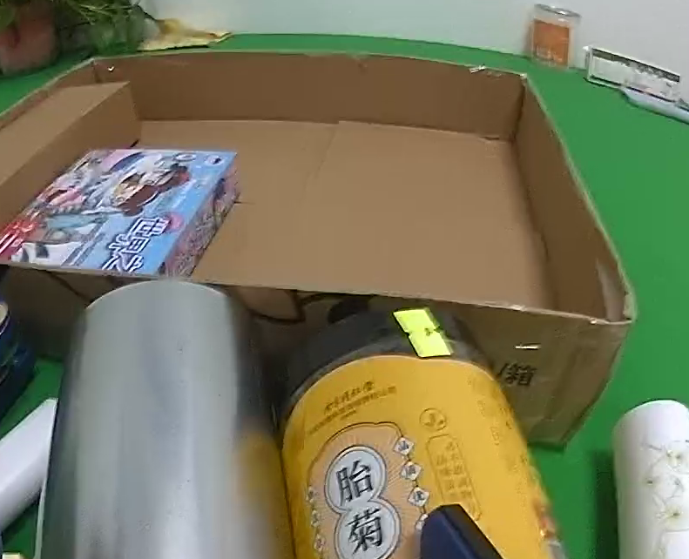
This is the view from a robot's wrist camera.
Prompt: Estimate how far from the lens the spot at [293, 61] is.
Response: The depth is 516 millimetres.

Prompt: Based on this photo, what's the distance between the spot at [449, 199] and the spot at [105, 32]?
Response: About 814 millimetres, straight-line.

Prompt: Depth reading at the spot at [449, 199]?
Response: Roughly 420 millimetres from the viewpoint.

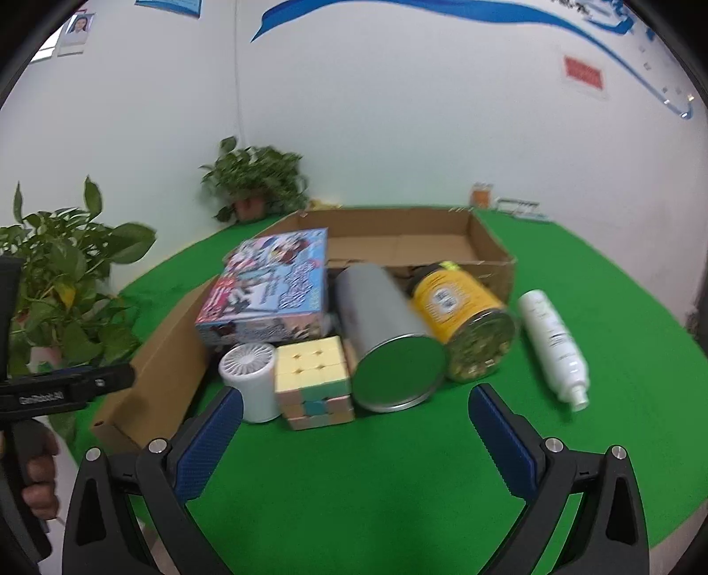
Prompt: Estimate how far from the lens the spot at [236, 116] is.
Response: The depth is 910 millimetres.

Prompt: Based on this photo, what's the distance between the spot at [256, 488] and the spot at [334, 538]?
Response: About 76 millimetres, straight-line.

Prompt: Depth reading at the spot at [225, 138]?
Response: Roughly 959 millimetres from the viewpoint.

